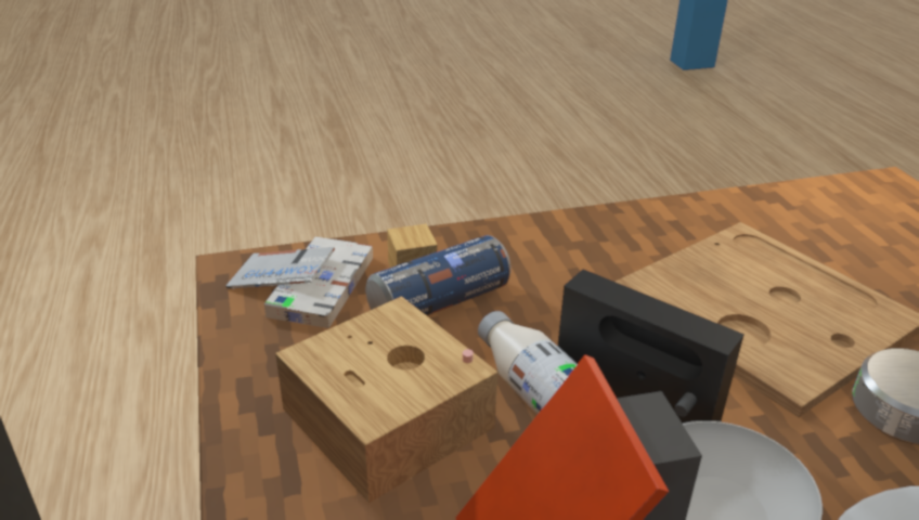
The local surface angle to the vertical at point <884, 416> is 0°.
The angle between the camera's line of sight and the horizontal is 34°.
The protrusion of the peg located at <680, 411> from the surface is 0.7 inches.
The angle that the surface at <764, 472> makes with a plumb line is 51°.
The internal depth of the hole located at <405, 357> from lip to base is 0.7 inches.
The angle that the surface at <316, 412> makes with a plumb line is 0°.
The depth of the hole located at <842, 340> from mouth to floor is 0.3 inches.
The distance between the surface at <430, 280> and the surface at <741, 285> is 12.1 inches.
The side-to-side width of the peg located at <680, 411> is 0.4 inches.
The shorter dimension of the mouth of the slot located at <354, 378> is 0.3 inches.
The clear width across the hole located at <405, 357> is 1.2 inches.
